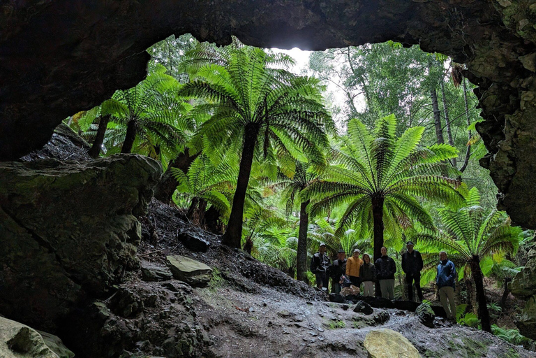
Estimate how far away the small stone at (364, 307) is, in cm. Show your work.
Edges: (355, 305), (373, 311)
Real size: about 32.6 cm
Size in pixels = sqrt((373 - 355)^2 + (311 - 305)^2) = 19 px
Focal length: about 310 px
Distance = focal length * real size / size in pixels = 310 * 32.6 / 19 = 531.9 cm
